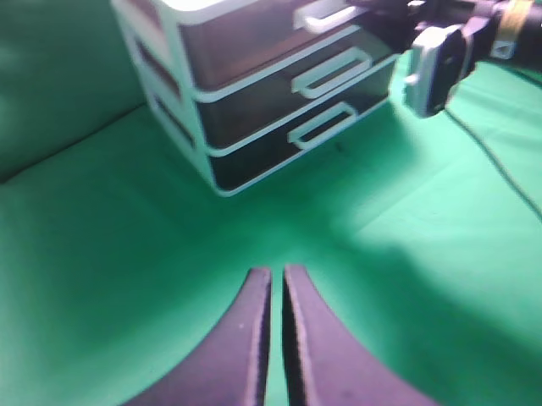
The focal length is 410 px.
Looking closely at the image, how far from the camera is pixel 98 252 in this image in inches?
21.14

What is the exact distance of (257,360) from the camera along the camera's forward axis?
74 millimetres

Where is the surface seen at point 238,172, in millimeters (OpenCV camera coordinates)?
(-47, -24, 553)

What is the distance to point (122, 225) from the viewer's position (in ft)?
1.836

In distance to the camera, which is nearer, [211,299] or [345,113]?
[211,299]

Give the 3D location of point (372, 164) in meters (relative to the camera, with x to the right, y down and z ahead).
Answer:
(0.145, -0.039, 0.611)

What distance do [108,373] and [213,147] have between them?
275 mm

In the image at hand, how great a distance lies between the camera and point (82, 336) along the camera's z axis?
1.565 ft

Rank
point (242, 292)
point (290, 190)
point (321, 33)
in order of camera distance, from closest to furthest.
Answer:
point (242, 292) < point (321, 33) < point (290, 190)

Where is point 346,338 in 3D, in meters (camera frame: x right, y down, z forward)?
(0.014, 0.029, 0.082)

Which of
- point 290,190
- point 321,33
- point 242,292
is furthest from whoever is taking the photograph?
point 290,190

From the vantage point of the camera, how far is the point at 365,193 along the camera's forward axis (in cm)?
58.3

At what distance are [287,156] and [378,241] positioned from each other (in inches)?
6.79

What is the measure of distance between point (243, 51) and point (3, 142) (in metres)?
0.384

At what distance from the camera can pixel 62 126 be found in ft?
2.017

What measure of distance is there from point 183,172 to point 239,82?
0.218 meters

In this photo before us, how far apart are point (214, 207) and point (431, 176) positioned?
0.311 m

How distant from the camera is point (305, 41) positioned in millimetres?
455

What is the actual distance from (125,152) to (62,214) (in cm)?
12.6

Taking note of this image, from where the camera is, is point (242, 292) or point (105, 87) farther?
point (105, 87)

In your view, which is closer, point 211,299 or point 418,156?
point 211,299

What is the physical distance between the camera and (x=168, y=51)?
427 mm

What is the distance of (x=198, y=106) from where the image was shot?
447 mm
